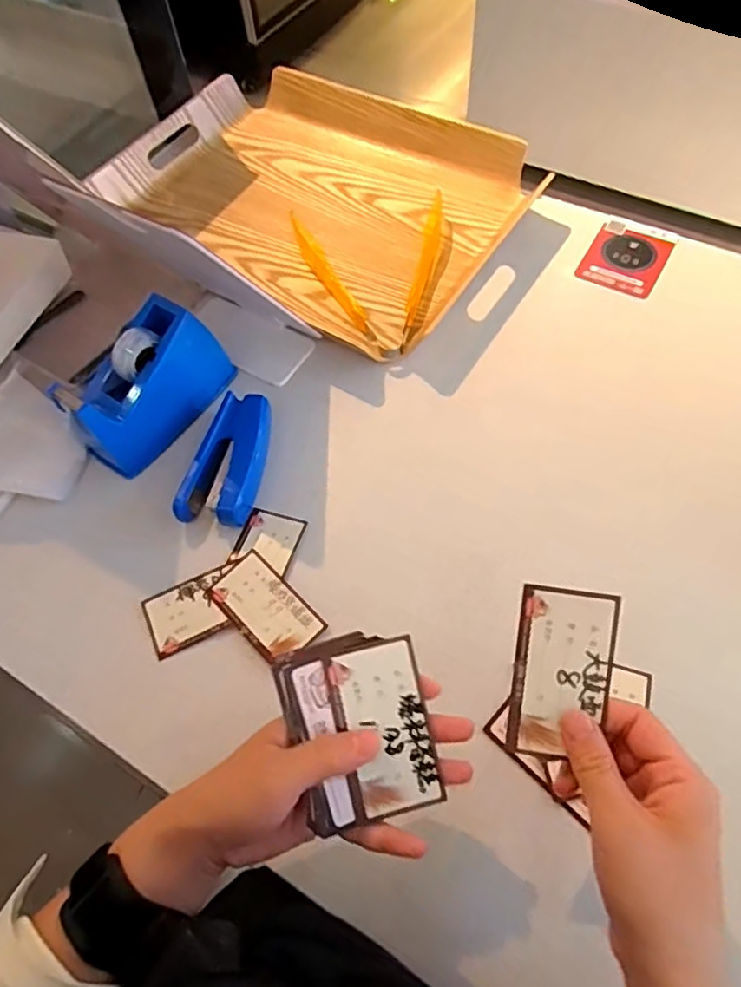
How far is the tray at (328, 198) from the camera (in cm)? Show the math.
Edges: (86, 180), (551, 177)
True size ≈ 50.3 cm
Apparent size = √((551 − 86)² + (180 − 177)²) = 465 px
Focal length ≈ 600 px
Distance = focal length × true size ÷ apparent size = 600 × 50.3 ÷ 465 = 64.9 cm
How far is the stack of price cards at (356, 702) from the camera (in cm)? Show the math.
Edges: (338, 636), (382, 821)
True size ≈ 10.0 cm
Apparent size = √((382 − 338)² + (821 − 636)²) = 190 px
Distance = focal length × true size ÷ apparent size = 600 × 10.0 ÷ 190 = 31.6 cm
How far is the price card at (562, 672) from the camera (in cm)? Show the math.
Edges: (572, 589), (552, 759)
True size ≈ 9.0 cm
Apparent size = √((572 − 552)² + (759 − 589)²) = 171 px
Distance = focal length × true size ÷ apparent size = 600 × 9.0 ÷ 171 = 31.6 cm
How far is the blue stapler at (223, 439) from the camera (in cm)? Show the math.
Edges: (254, 394), (189, 522)
True size ≈ 12.0 cm
Apparent size = √((254 − 189)² + (522 − 394)²) = 144 px
Distance = focal length × true size ÷ apparent size = 600 × 12.0 ÷ 144 = 50.0 cm
